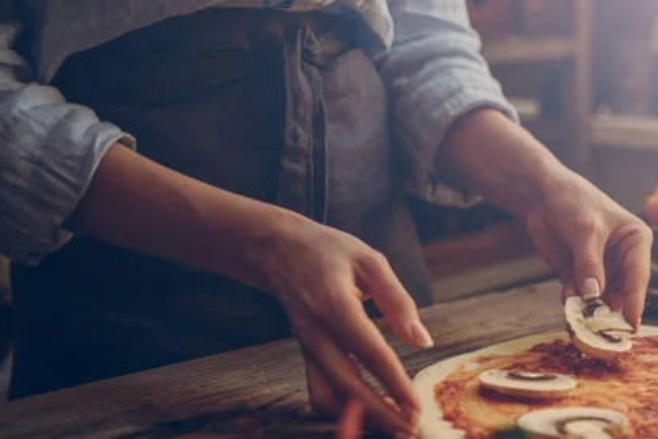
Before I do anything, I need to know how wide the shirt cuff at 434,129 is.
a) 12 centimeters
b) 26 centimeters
a

